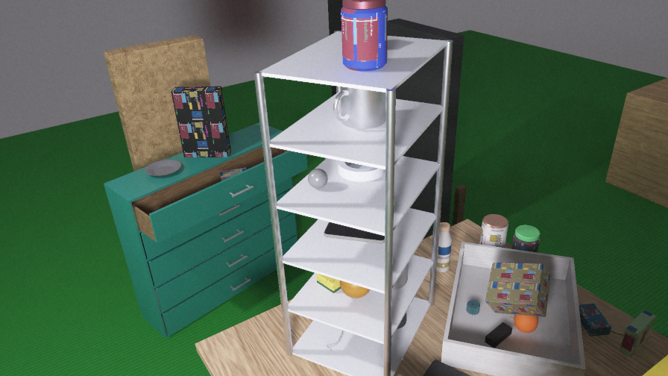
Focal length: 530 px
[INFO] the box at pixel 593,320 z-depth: 1.32 m
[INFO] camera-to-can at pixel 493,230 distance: 1.55 m
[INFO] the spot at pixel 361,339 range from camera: 1.32 m
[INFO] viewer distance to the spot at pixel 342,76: 0.91 m
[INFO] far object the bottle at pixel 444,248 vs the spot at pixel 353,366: the bottle at pixel 444,248
